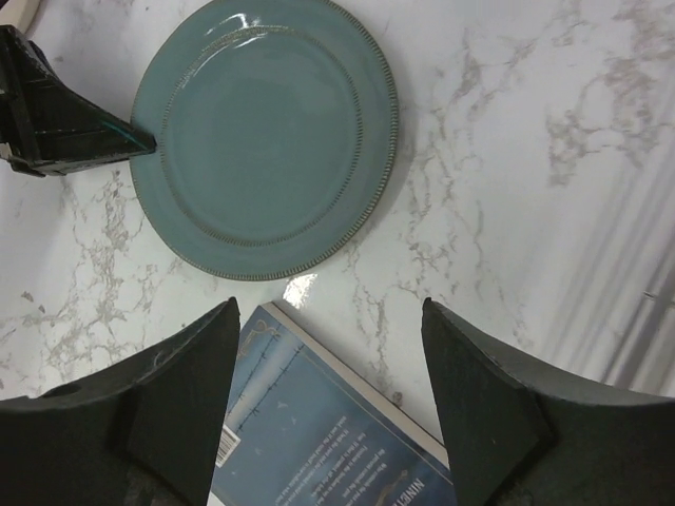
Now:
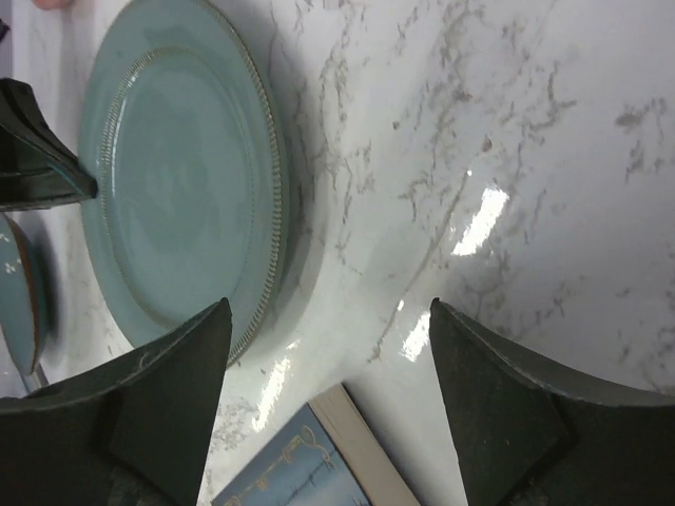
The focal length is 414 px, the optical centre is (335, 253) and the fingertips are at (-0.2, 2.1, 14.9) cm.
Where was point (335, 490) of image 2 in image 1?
[282, 351]
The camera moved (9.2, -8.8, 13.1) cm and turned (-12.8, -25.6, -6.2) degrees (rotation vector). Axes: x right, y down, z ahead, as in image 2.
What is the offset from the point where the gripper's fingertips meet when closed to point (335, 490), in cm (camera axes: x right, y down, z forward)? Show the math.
Same point in image 1: (282, 351)
Lens distortion: small
Corrected for the turn = (282, 351) rotated by (12.8, 25.6, 6.2) degrees = (466, 261)
Parallax in y = 261 - 490 = -229 px
Pixels from centre = 261 - 253 = 8 px
Depth = (focal length × move down - pixels from centre × move ahead) / parallax = (414 × (-8.8) - 8 × 13.1) / (-229) = (-3643.2 - 104.8) / (-229) = -3748 / (-229) = 16.4 cm
Right of the camera = (x - centre x) × depth / focal length = (335 - 335) × 16.4 / 414 = 0.0 cm
Down from the camera = (y - centre y) × depth / focal length = (490 - 253) × 16.4 / 414 = 9.4 cm
From the fingertips = (right, down, depth) - fingertips = (0.0, 9.4, 16.4) - (-0.2, 2.1, 14.9) = (0.2, 7.3, 1.5) cm
Between the fingers? no
